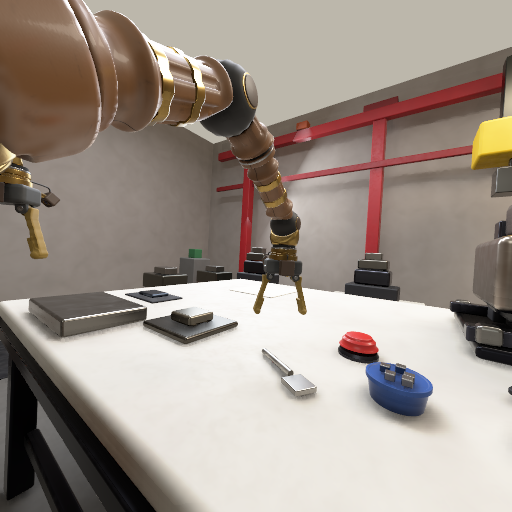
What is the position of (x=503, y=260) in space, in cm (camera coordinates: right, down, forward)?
(78.1, 1.4, 73.3)

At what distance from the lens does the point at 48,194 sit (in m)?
0.497

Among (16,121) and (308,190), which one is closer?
(16,121)

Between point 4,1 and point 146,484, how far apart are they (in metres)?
0.451

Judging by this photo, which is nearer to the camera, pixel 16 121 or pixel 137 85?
pixel 16 121

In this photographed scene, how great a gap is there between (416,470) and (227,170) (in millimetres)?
6251

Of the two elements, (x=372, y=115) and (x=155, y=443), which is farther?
(x=372, y=115)

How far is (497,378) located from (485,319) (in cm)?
61.1

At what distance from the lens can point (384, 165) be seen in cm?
353.8

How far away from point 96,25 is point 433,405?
69.4 centimetres

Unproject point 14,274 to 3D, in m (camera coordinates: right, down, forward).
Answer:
(-3.495, 0.268, 3.362)

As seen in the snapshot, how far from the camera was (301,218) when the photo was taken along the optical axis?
4735 millimetres

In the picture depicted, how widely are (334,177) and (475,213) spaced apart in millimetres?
2130

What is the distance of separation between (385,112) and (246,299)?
385.3cm

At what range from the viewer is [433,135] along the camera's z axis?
3.500m

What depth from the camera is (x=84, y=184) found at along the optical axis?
3986mm

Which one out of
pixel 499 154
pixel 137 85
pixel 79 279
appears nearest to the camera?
pixel 137 85

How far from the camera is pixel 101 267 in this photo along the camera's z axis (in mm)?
4266

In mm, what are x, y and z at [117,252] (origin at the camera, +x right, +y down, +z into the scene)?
(-2667, -67, 4474)

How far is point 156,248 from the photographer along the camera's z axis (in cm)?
512.0

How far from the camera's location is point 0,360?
212.6cm

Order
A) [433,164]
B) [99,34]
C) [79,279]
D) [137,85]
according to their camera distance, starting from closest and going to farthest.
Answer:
[99,34] < [137,85] < [433,164] < [79,279]

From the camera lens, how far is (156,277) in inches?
107.67
